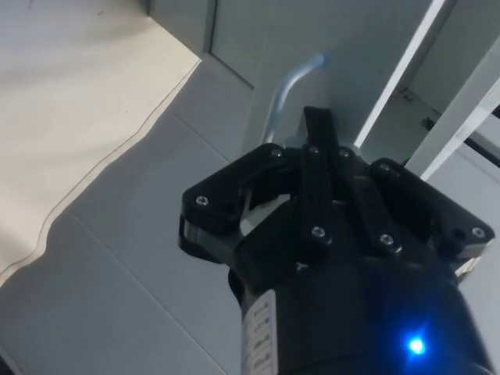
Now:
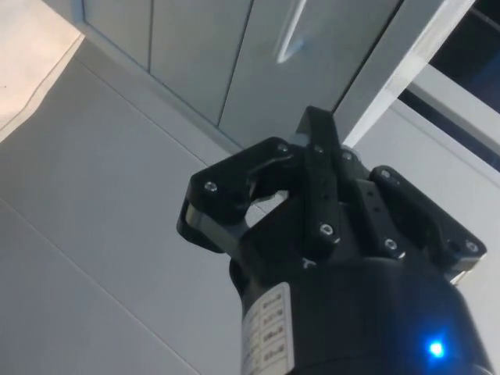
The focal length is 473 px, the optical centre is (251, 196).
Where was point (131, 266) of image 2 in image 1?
[198, 295]
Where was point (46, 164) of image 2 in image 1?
[127, 195]
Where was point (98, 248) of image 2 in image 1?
[168, 275]
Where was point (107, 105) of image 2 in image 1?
[186, 144]
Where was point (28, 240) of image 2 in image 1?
[105, 264]
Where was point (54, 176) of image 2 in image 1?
[133, 206]
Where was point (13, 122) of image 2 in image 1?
[127, 143]
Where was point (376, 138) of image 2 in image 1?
[443, 182]
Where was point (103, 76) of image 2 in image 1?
[184, 118]
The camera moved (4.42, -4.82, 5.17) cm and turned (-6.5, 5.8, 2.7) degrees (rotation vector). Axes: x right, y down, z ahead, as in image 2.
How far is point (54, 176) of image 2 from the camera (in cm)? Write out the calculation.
Same point in image 1: (133, 206)
Lens distortion: small
Without the rotation = (133, 206) rotated by (6.5, -5.8, -2.7) degrees = (79, 159)
Shift in x = 79 - 54 = 25 px
Pixels from centre = 79 - 251 = -172 px
Depth = (focal length * move right - pixels from centre * move ahead) / shift = (473 * 4.42 - (-172) * 5.17) / 25 = (2090.66 - (-889.24)) / 25 = 2979.9 / 25 = 119.2 cm
